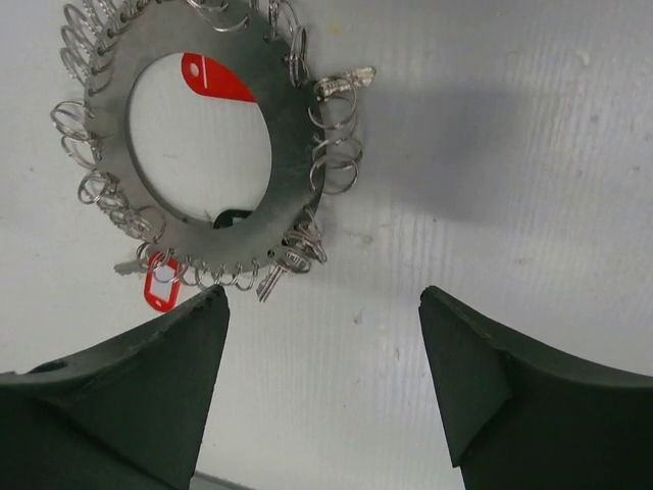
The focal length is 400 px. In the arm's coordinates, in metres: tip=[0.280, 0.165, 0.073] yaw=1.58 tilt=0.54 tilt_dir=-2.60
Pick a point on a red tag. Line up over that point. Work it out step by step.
Red tag: pixel (207, 77)
Going straight down, the gripper lands at: (358, 237)
Offset right in the picture ≈ -0.076 m
Offset up in the picture ≈ 0.075 m
Picture right, in the arm's axes = (cos(yaw), sin(yaw)) = (cos(1.58), sin(1.58)) = (-0.009, 1.000)
Picture up, in the arm's axes = (-sin(yaw), cos(yaw)) = (-1.000, -0.009)
Move = offset right × picture right + offset up × picture up = -0.076 × (-0.009, 1.000) + 0.075 × (-1.000, -0.009) = (-0.074, -0.077) m
Target = tip + move = (0.280, 0.165) + (-0.074, -0.077) = (0.206, 0.088) m
Length of the move = √((-0.074)² + (-0.077)²) = 0.107 m
Lined up already (within 0.02 m)? 0.107 ≥ 0.02, so no
